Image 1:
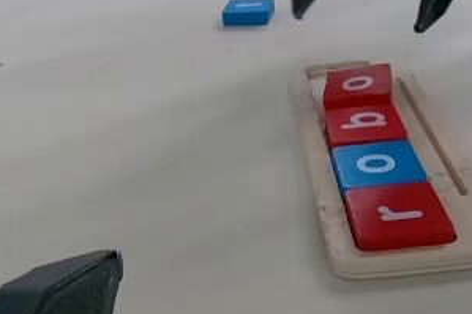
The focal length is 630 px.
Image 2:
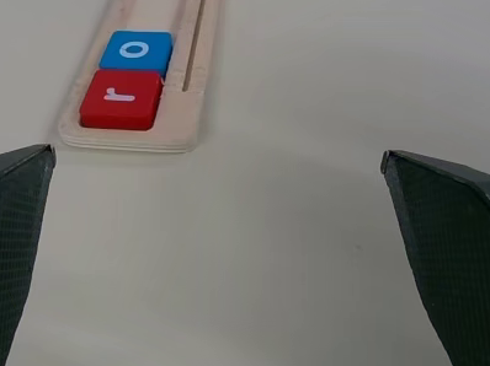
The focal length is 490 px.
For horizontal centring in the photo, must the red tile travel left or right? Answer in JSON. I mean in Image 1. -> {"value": "left"}
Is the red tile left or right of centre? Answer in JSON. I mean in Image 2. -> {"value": "left"}
